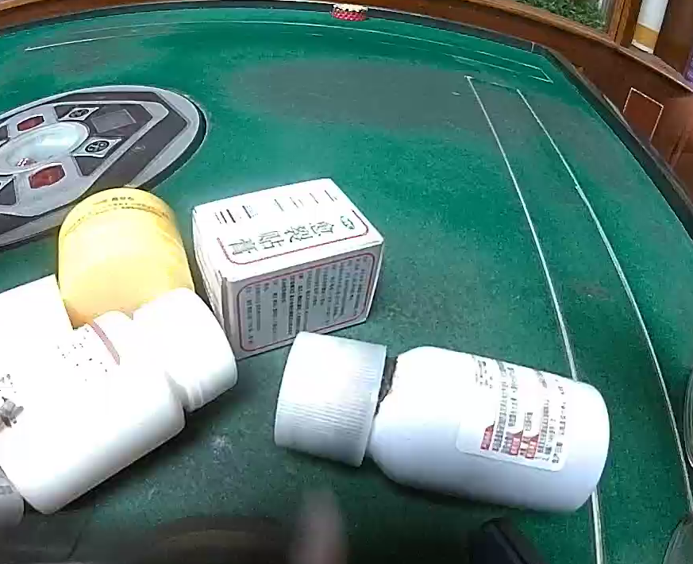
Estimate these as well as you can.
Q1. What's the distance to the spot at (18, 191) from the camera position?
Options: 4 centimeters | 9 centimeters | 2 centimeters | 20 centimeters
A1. 20 centimeters

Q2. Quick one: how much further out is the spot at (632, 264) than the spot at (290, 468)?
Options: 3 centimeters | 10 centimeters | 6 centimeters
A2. 10 centimeters

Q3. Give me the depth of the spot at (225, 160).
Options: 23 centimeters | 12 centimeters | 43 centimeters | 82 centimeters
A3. 23 centimeters

